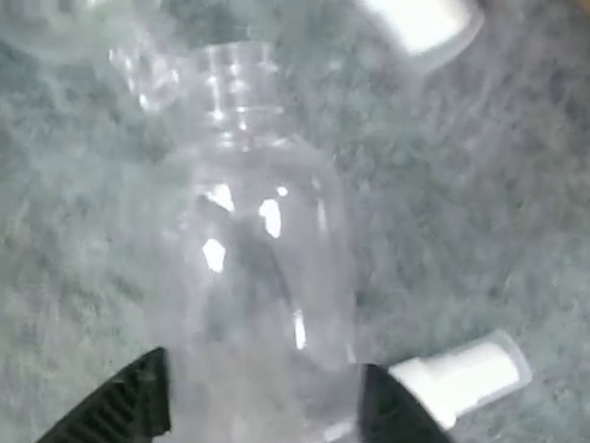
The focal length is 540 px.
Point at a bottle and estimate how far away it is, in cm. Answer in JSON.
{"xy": [225, 265], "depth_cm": 14.2}
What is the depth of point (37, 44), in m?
0.13
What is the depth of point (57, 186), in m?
0.14
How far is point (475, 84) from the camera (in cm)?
12.9
